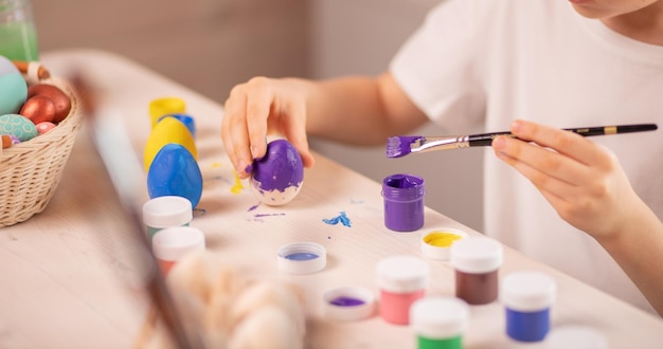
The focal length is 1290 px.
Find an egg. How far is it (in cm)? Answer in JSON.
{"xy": [278, 173], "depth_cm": 94.2}
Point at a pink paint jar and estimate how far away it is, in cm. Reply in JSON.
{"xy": [400, 286], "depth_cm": 78.0}
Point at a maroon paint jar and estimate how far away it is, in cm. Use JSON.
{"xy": [477, 269], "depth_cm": 79.0}
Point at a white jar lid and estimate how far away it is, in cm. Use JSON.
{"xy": [438, 317], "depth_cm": 73.4}
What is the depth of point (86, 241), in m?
0.913
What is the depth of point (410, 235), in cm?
90.1
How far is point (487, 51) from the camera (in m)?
1.167
